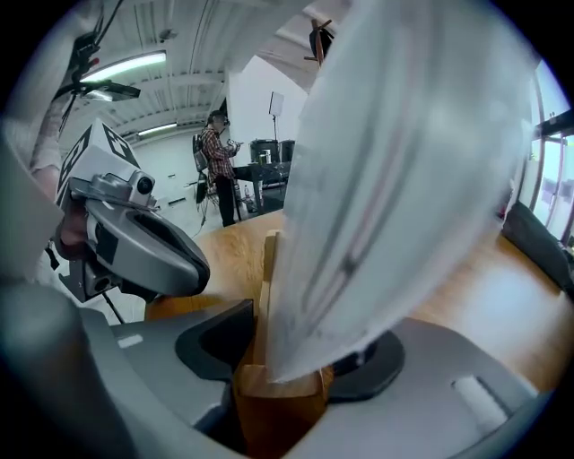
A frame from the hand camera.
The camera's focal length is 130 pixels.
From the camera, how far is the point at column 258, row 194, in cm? Roughly 129.0 cm from the viewpoint.
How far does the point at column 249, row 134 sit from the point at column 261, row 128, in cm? Close to 31.9 cm.
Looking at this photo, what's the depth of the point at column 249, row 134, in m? Estimated at 2.174 m.
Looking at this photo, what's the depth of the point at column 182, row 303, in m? 0.123 m.
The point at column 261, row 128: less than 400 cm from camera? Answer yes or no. Yes.
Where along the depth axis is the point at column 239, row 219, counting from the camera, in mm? It's 2177 mm away.
